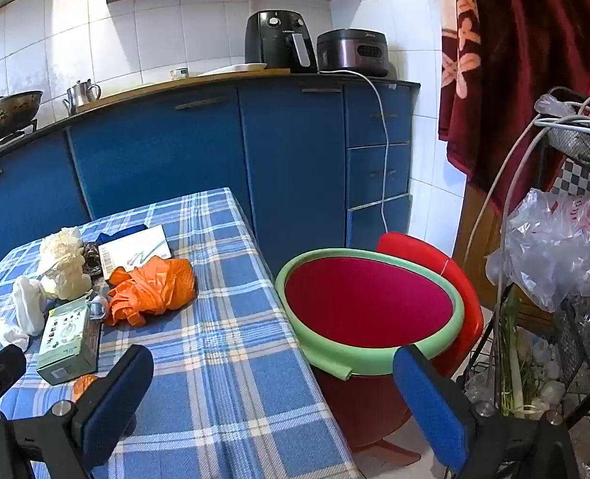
The camera sees point (241, 225) at a depth of 16.5 inches.
The camera's distance to point (172, 79) comes out to 39.8 inches.
The vector from point (67, 176) to point (172, 79) has a length of 26.7 inches.
The distance between the lens and point (346, 143) is 39.2 inches.
Checking point (389, 388) against point (67, 176), the one with less depth is point (389, 388).
